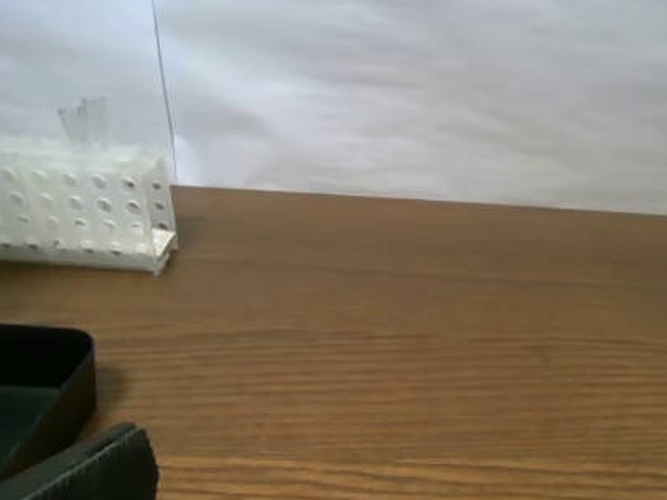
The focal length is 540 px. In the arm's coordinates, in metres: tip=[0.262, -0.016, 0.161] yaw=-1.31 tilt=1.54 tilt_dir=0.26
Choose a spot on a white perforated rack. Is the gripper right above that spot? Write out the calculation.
White perforated rack: pixel (25, 201)
Going straight down, the gripper lands: below the picture
Error right in the picture ≈ -0.300 m
Error up in the picture ≈ 0.320 m
Picture right, in the arm's axes = (cos(yaw), sin(yaw)) = (cos(-1.31), sin(-1.31)) = (0.258, -0.966)
Picture up, in the arm's axes = (-sin(yaw), cos(yaw)) = (0.966, 0.258)
Move = error right × picture right + error up × picture up = -0.300 × (0.258, -0.966) + 0.320 × (0.966, 0.258) = (0.232, 0.372) m
Goal = tip + move = (0.262, -0.016) + (0.232, 0.372) = (0.494, 0.356) m
Distance to move = √(0.232² + 0.372²) = 0.438 m
Lined up (within 0.02 m)? 0.438 ≥ 0.02, so no
